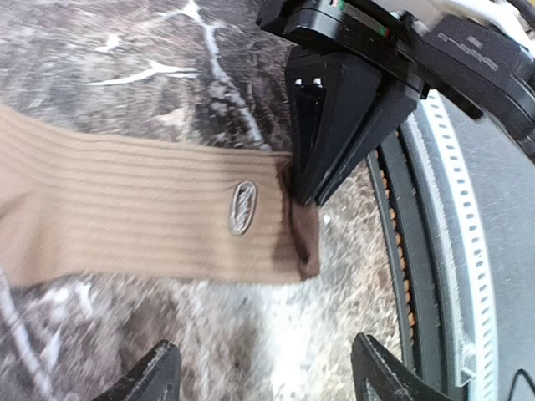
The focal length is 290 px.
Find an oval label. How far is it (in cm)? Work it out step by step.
Pixel: (246, 192)
Endpoints: (237, 234), (248, 180)
Size in the image = √((248 - 237)² + (234 - 180)²) = 55 px
Physical size ≈ 3.0 cm
Distance = focal length · physical size / size in the image = 290 · 3.0 / 55 = 15.8 cm
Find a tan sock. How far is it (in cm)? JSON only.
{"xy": [112, 204], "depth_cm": 13.4}
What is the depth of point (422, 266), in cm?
18.0
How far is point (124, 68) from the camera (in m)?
0.16
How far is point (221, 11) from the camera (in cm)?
19.2
